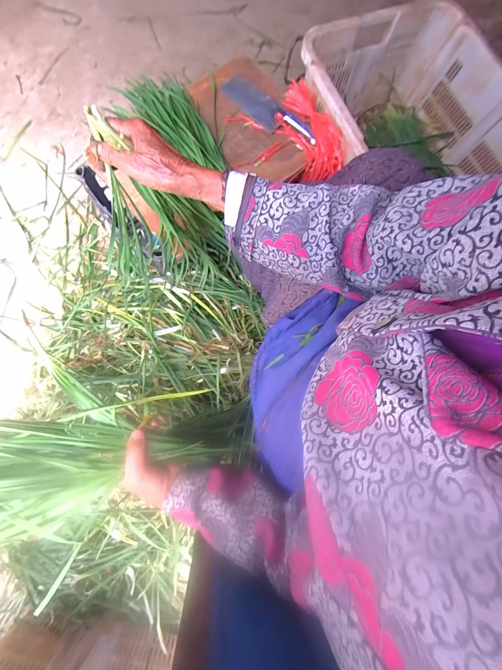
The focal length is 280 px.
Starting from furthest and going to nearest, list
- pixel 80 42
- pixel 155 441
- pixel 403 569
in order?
pixel 80 42, pixel 155 441, pixel 403 569

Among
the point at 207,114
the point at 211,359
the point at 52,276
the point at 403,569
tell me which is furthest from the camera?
the point at 52,276

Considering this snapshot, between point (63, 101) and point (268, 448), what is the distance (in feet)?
4.61

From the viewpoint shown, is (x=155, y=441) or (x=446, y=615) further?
(x=155, y=441)

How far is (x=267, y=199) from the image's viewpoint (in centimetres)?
34.6

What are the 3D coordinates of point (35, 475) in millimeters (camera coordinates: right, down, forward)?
(-248, 162, 317)

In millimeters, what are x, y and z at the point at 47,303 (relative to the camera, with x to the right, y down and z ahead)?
(-628, -98, 848)

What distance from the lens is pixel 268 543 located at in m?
0.33

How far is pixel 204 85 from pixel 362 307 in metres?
0.81

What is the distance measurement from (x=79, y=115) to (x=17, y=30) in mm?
528

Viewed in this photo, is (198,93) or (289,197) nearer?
(289,197)

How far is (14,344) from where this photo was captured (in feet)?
2.64

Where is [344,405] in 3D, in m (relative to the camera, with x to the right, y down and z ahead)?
(0.086, 0.064, 0.252)

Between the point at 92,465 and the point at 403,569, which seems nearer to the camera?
the point at 403,569

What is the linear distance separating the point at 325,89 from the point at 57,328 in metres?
0.96

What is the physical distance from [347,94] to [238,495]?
1.13 meters

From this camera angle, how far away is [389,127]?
3.139 ft

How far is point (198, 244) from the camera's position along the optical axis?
23.52 inches

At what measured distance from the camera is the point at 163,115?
653 millimetres

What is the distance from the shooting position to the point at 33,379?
2.611 feet

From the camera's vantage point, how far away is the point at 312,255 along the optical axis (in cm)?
35.5

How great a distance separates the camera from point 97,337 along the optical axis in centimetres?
73.7

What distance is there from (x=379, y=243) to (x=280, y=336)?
17.7 centimetres
